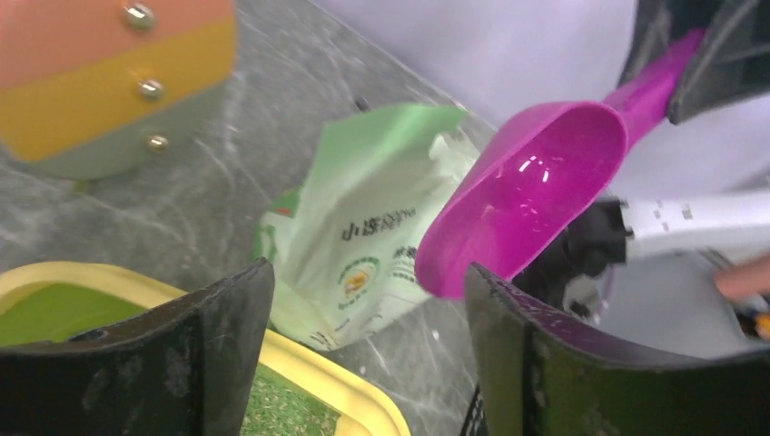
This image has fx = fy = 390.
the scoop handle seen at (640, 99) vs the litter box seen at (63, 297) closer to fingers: scoop handle
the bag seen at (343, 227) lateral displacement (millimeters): left 21
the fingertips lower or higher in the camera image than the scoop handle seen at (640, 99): lower
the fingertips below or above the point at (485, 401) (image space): above
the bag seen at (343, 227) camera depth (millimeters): 252
